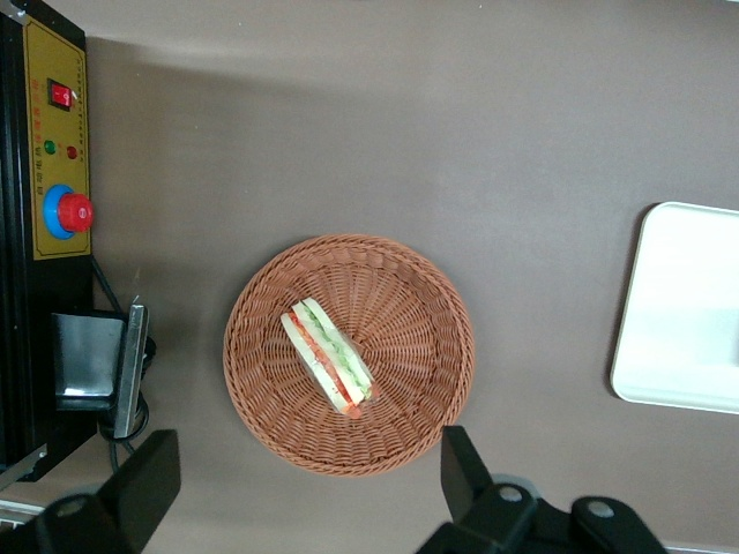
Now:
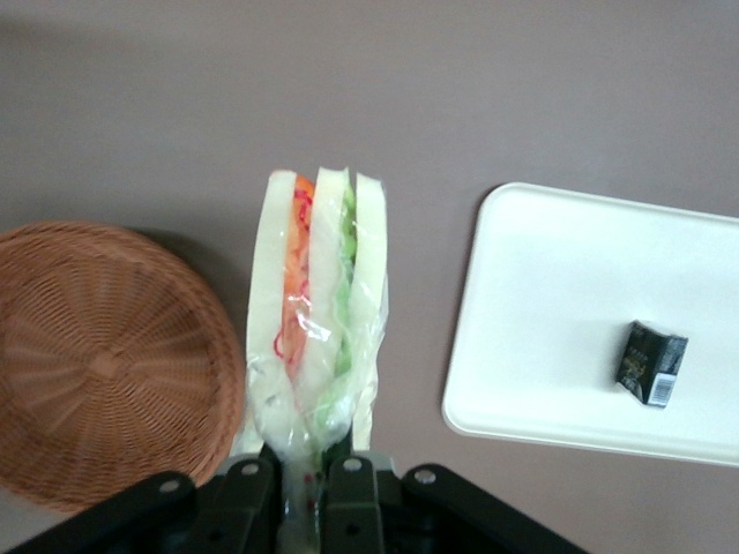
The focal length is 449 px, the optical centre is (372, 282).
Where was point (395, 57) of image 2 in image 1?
[581, 110]
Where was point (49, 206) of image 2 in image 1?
[314, 225]
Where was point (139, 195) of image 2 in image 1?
[383, 216]
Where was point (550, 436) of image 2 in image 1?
[695, 404]
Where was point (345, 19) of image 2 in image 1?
[545, 83]
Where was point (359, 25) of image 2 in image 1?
[555, 88]
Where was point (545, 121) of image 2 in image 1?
[691, 156]
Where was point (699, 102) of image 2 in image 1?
out of view
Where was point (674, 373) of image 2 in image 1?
out of view
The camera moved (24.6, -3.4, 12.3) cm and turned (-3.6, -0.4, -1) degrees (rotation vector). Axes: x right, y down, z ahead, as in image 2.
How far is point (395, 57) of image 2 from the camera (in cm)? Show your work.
Same point in image 1: (581, 110)
Lens distortion: small
Without the rotation = (581, 110) rotated by (3.6, 0.4, 1) degrees = (594, 80)
Parallax in x = 594 − 395 = 199 px
Pixels from centre = 594 − 372 = 222 px
Depth = (focal length × move right − pixels from centre × move ahead) / parallax = (449 × 24.6 − 222 × 12.3) / 199 = (11045.4 − 2730.6) / 199 = 8314.8 / 199 = 41.8 cm
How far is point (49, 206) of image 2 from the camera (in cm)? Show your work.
Same point in image 1: (314, 225)
Lens distortion: small
Without the rotation = (314, 225) rotated by (3.6, 0.4, 1) degrees = (318, 195)
Parallax in x = 318 − 49 = 269 px
Pixels from centre = 318 − 372 = -54 px
Depth = (focal length × move right − pixels from centre × move ahead) / parallax = (449 × 24.6 − (-54) × 12.3) / 269 = (11045.4 − (-664.2)) / 269 = 11709.6 / 269 = 43.5 cm
